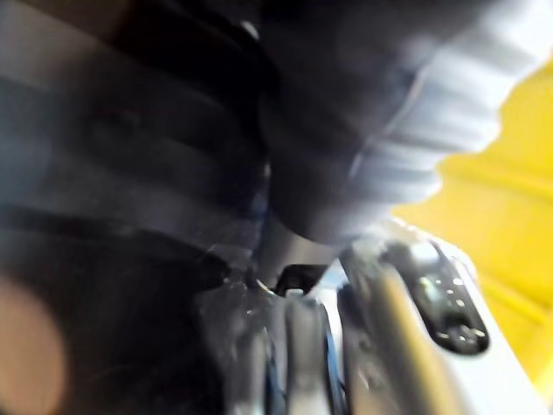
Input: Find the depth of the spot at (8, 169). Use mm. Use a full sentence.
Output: The distance from the camera to the spot at (8, 169) comes out to 182mm.
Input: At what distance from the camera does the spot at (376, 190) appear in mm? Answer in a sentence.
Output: By my estimate, the spot at (376, 190) is 70mm from the camera.
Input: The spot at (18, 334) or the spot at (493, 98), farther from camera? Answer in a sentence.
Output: Of the spot at (18, 334) and the spot at (493, 98), the more distant from the viewpoint is the spot at (18, 334).
